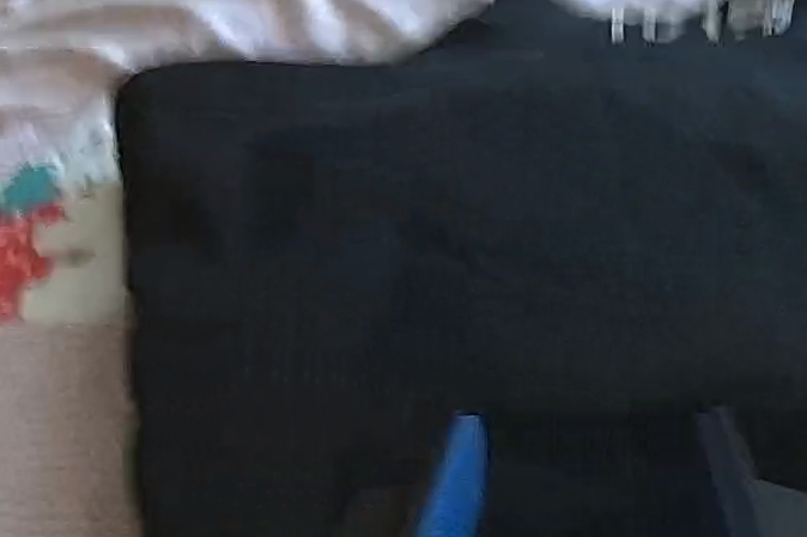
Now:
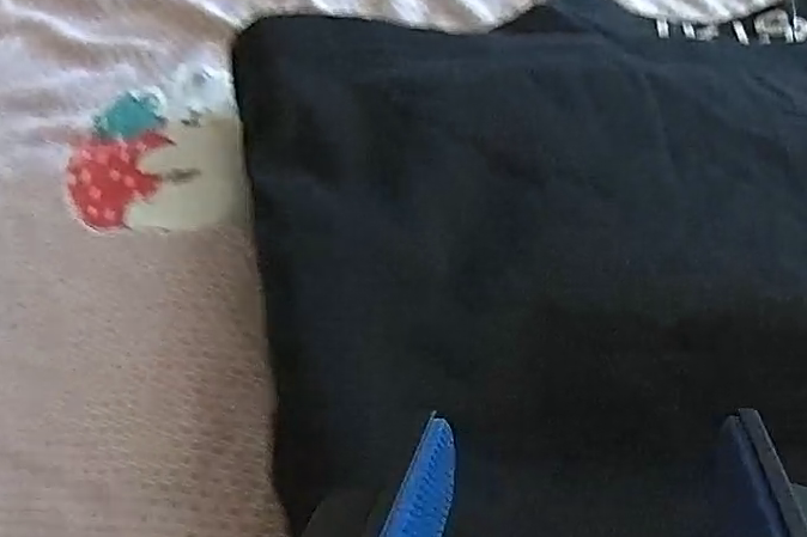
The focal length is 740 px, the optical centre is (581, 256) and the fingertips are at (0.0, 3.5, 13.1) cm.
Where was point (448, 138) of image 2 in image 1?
[360, 191]
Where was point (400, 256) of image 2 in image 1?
[304, 340]
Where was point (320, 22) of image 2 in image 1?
[210, 67]
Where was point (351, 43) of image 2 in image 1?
[246, 88]
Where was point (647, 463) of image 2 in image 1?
out of view
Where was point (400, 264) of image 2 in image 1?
[304, 350]
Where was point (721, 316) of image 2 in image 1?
[691, 390]
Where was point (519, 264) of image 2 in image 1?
[445, 342]
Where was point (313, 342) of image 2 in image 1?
[206, 451]
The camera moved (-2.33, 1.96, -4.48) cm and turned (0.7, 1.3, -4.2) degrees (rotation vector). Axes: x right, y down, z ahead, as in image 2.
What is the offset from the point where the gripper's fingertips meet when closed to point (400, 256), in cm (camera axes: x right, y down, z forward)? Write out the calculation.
Match in image 1: (304, 340)
Lens distortion: too large to triangulate
Estimated depth ≈ 20.6 cm
Right of the camera = (x − centre x) × depth / focal length = (400 − 581) × 20.6 / 740 = -5.0 cm
Down from the camera = (y − centre y) × depth / focal length = (256 − 256) × 20.6 / 740 = 0.0 cm
Offset = (right, down, depth) − fingertips = (-5.0, 0.0, 20.6) − (0.0, 3.5, 13.1) = (-5.0, -3.5, 7.5) cm
Would the fingertips close on that exact spot? no
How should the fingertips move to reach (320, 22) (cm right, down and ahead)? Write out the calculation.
Match in image 1: (210, 67)
Lens distortion: too large to triangulate
Estimated depth ≈ 25.3 cm
Right of the camera ≈ -9.7 cm
Down from the camera ≈ -8.7 cm
Offset = (right, down, depth) − fingertips = (-9.7, -8.7, 25.3) − (0.0, 3.5, 13.1) = (-9.7, -12.2, 12.2) cm
Would the fingertips close on that exact spot? no
